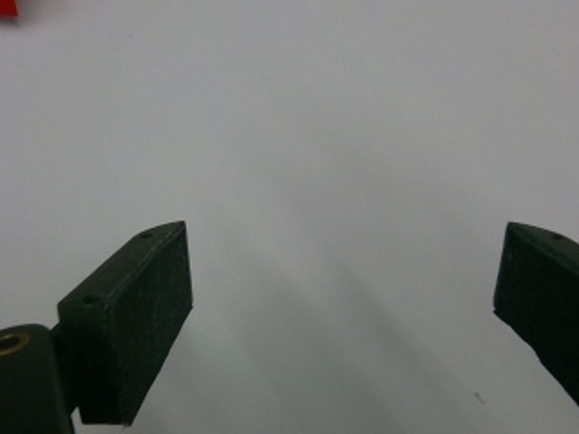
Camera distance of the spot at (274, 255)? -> 14.0 cm
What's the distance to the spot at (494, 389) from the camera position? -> 12.9 cm
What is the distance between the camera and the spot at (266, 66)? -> 18.4 cm
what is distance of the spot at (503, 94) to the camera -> 20.3 cm
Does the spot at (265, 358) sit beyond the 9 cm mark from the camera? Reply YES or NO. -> YES
